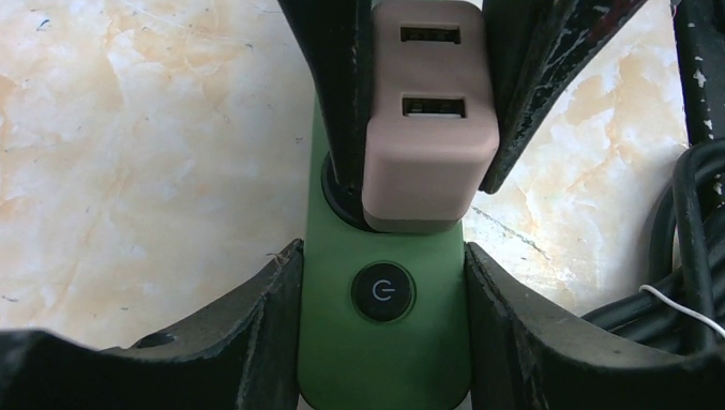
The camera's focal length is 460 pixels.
Does the gap between the lens and pixel (555, 140) exceed 4 inches? Answer yes or no.
yes
Which one is deeper in the image, pixel (587, 173) or pixel (703, 5)?
pixel (703, 5)
Is the gap between the camera and pixel (68, 179) smaller than 9 inches? Answer yes or no.
yes
Next, the distance between pixel (459, 340) and pixel (555, 140).
3.9 inches
Range to pixel (317, 247)?
5.2 inches
